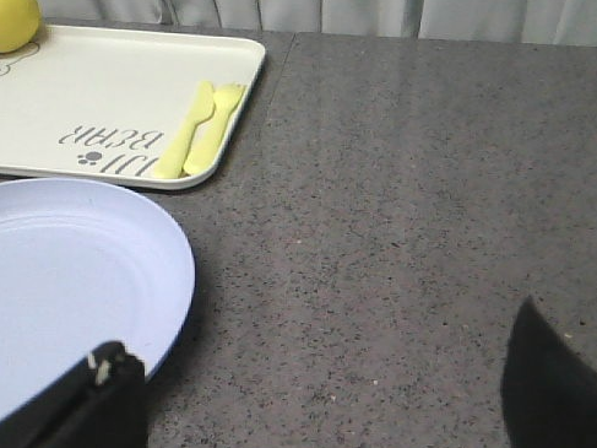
gap fingertips the plate at <43, 270> (cm): 33.1
